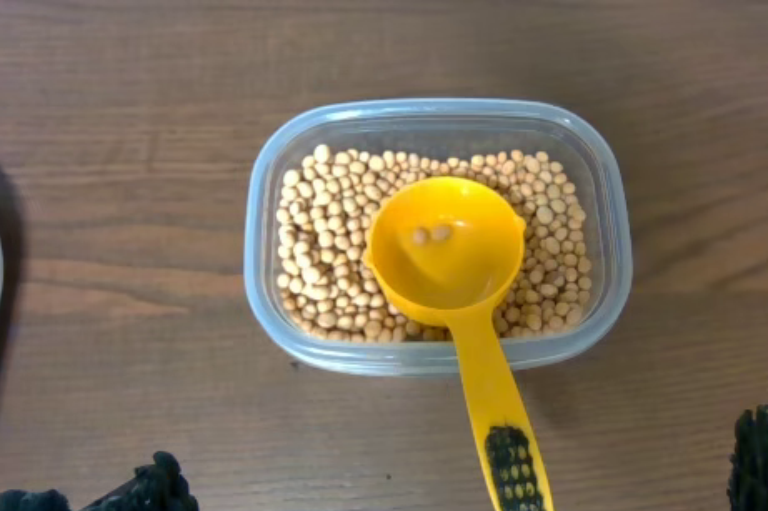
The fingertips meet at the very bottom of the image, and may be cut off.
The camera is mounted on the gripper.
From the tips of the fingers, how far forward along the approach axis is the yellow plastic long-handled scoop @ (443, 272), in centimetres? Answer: Around 16.1 cm.
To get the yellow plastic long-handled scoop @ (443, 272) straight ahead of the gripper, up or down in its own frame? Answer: Down.
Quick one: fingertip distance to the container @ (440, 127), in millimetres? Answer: Around 191 mm.
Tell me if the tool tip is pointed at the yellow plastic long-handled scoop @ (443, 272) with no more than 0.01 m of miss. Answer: Nope.
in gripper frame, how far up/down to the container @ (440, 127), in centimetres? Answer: 3.9 cm up.
